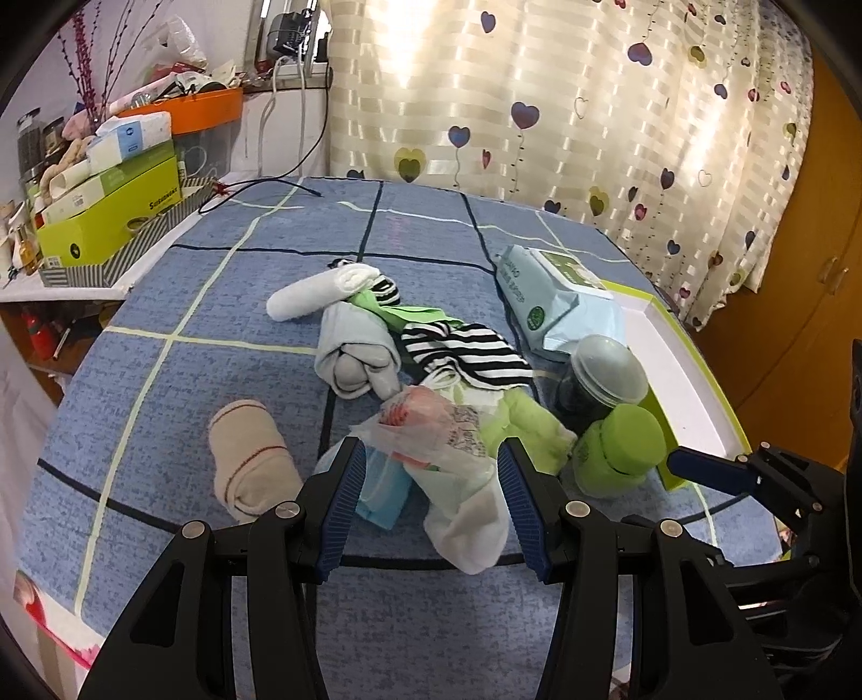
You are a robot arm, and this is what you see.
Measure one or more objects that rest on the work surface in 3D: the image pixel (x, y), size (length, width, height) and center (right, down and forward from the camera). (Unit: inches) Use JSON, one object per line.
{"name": "black white striped cloth", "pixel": [477, 353], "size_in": [3.6, 1.3, 2.2], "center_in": [0.8, 0.6, 9.2]}

